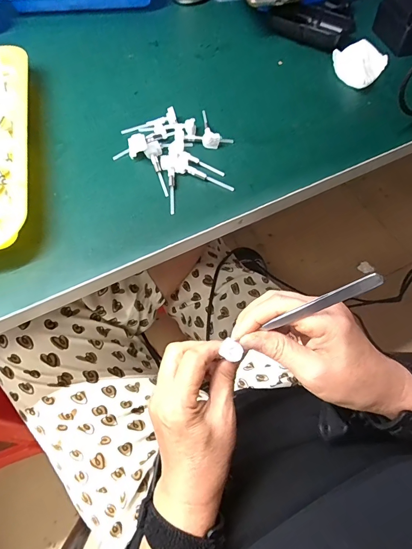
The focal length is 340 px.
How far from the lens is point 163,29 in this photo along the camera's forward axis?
50.4 centimetres

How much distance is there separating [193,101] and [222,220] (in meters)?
0.18

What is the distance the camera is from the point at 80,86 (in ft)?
1.45

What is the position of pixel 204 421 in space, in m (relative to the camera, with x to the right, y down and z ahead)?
(-0.001, 0.113, 0.260)

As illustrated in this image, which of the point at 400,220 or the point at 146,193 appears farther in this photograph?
the point at 400,220

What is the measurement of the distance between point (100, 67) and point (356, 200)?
3.106ft

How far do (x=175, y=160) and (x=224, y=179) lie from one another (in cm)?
5.6

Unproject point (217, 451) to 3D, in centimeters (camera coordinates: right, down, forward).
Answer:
(0.9, 13.4, 25.7)

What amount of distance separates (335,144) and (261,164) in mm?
86

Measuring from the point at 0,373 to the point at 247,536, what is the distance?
1.028 ft

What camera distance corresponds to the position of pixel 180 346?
28.8 centimetres

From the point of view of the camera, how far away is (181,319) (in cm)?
57.3

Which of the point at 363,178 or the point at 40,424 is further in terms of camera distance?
the point at 363,178

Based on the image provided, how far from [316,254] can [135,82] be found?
80.6cm

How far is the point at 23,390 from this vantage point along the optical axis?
38.8 centimetres

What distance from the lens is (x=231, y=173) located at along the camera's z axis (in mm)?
354

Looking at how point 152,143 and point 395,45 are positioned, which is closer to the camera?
point 152,143

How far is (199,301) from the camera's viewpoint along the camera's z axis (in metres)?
0.53

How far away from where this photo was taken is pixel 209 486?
0.825ft

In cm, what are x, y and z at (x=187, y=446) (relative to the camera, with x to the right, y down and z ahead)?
(-1.4, 12.8, 25.1)

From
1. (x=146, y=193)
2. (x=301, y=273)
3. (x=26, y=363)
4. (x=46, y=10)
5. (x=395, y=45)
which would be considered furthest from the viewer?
(x=301, y=273)

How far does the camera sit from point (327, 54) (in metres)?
0.43

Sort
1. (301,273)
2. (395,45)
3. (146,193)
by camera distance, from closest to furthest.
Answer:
(146,193), (395,45), (301,273)
